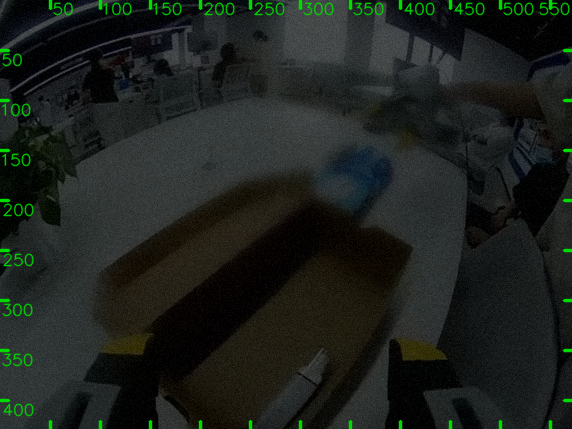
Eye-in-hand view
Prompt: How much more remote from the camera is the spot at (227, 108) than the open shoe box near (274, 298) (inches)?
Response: 29.2

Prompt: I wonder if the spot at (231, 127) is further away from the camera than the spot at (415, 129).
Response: yes

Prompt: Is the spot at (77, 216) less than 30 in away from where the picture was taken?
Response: yes

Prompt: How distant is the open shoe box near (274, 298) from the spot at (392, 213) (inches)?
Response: 11.9

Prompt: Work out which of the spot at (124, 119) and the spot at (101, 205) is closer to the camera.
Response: spot at (101, 205)

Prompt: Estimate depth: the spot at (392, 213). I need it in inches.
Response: 17.6

